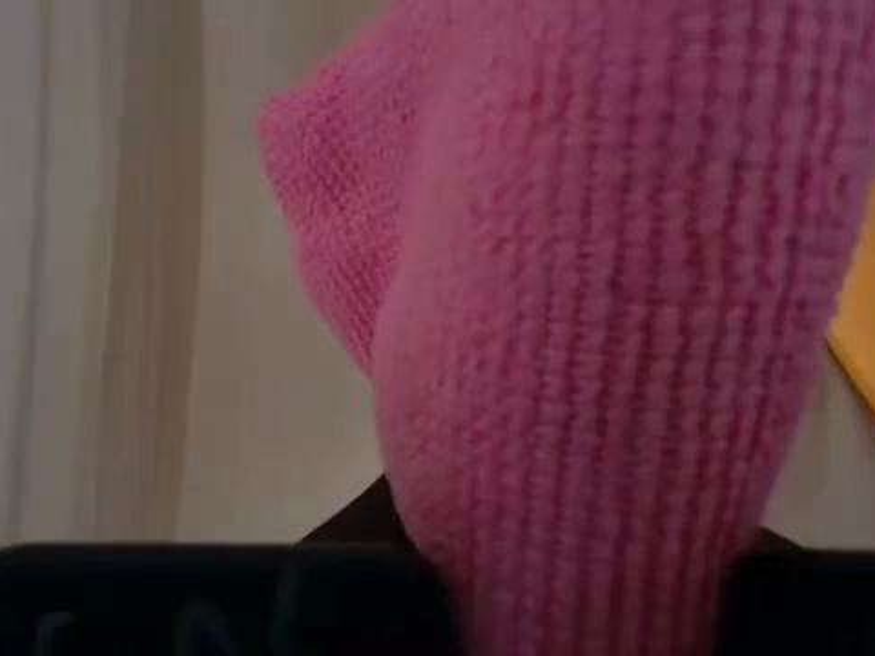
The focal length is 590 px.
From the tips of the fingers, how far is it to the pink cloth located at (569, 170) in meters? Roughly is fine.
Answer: 0.07 m
